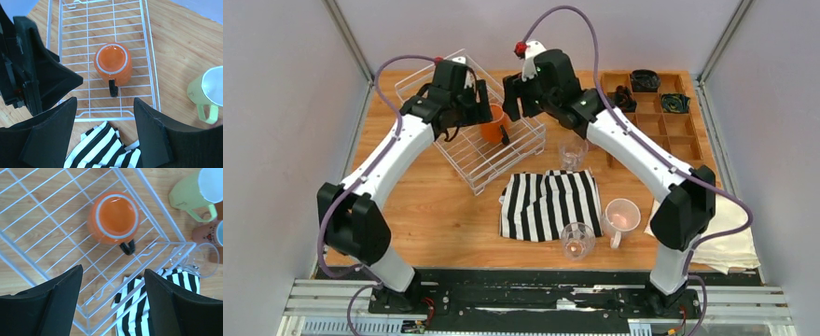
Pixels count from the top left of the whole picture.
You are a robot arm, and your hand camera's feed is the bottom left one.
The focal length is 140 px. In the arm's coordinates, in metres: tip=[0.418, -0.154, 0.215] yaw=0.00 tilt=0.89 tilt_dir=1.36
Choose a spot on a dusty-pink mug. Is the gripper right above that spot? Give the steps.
Dusty-pink mug: at (212, 234)
Where the gripper would land: (93, 259)
Gap right in the image ≈ 0.283 m
Gap up in the image ≈ 0.069 m
Image right, in the arm's axes = (cos(yaw), sin(yaw)) = (cos(0.00), sin(0.00)) = (1.000, 0.000)
Image up, in the arm's axes = (-sin(yaw), cos(yaw)) = (0.000, 1.000)
Move = gap right × image right + gap up × image up = 0.283 × (1.000, 0.000) + 0.069 × (0.000, 1.000) = (0.283, 0.069) m
New position = tip + move = (0.418, -0.154) + (0.283, 0.069) = (0.701, -0.085) m
Length of the move = √(0.283² + 0.069²) = 0.291 m
Lined up (within 0.02 m)? 0.291 ≥ 0.02, so no
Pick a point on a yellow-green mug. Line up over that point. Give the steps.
Yellow-green mug: at (195, 192)
Where the gripper would land: (93, 259)
Gap right in the image ≈ 0.198 m
Gap up in the image ≈ 0.149 m
Image right, in the arm's axes = (cos(yaw), sin(yaw)) = (cos(0.00), sin(0.00)) = (1.000, 0.000)
Image up, in the arm's axes = (-sin(yaw), cos(yaw)) = (0.000, 1.000)
Move = gap right × image right + gap up × image up = 0.198 × (1.000, 0.000) + 0.149 × (0.000, 1.000) = (0.198, 0.149) m
New position = tip + move = (0.418, -0.154) + (0.198, 0.149) = (0.616, -0.005) m
Length of the move = √(0.198² + 0.149²) = 0.248 m
Lined up already (within 0.02 m)? 0.248 ≥ 0.02, so no
